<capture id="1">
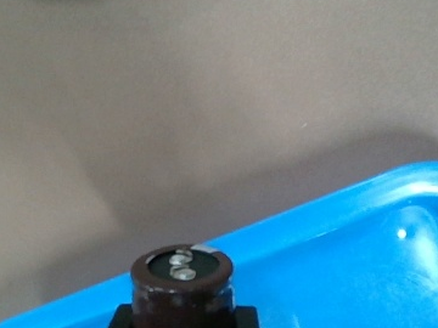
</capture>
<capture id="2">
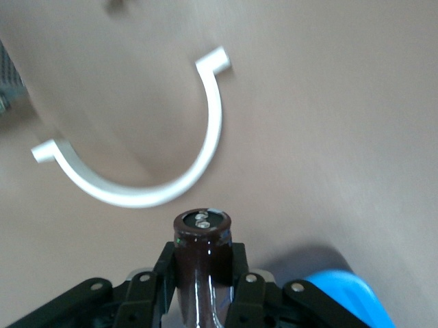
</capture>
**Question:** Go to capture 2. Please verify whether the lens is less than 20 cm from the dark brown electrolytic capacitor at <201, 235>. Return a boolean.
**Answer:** true

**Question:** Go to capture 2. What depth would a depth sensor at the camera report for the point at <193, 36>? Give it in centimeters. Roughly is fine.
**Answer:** roughly 23 cm

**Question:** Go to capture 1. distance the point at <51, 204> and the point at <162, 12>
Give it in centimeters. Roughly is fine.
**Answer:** roughly 11 cm

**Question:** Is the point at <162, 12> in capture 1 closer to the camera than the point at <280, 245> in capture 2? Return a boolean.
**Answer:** true

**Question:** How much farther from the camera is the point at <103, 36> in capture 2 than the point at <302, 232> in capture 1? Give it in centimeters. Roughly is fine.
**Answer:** 5 cm

